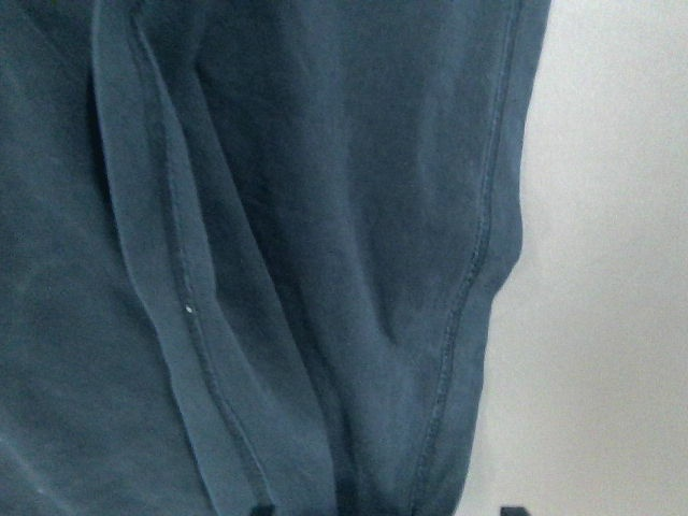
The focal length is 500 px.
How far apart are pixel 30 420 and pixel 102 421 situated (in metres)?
0.03

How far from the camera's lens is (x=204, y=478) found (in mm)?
207

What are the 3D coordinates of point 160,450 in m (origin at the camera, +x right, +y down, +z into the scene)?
(-0.076, 0.080, 0.203)

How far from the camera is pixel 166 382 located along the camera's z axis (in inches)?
7.92

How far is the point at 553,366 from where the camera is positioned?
0.23 metres

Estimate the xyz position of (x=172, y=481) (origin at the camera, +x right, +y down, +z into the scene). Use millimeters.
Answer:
(-72, 93, 206)

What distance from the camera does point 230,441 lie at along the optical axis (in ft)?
0.67

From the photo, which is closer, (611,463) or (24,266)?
(24,266)

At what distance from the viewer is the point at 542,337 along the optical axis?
229mm

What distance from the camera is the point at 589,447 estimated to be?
0.23 metres

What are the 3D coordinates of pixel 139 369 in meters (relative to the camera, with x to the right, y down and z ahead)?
(-0.083, 0.045, 0.200)

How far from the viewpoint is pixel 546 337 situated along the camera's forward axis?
0.752ft

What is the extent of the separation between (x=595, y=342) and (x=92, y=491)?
0.746ft

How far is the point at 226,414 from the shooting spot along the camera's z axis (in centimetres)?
20.1

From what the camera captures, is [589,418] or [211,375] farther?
[589,418]

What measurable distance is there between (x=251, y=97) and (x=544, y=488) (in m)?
0.22

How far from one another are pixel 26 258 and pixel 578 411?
244mm

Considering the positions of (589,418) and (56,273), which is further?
(589,418)

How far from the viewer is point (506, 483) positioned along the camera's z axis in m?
0.23

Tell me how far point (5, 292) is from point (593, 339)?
248 mm
